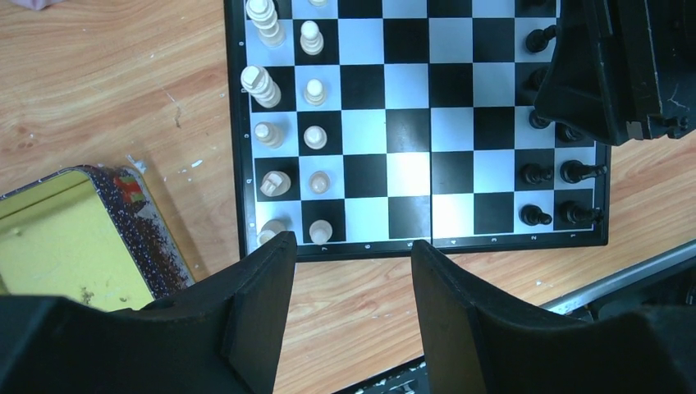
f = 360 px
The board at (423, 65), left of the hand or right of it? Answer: I'm going with right.
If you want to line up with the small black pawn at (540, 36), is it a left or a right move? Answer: Right, I think.
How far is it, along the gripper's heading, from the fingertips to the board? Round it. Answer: 16cm from the fingertips.
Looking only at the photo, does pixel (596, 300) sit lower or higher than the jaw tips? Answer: Pixel (596, 300) is lower in the photo.
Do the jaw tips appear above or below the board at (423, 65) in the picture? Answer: In the picture, the jaw tips are below the board at (423, 65).
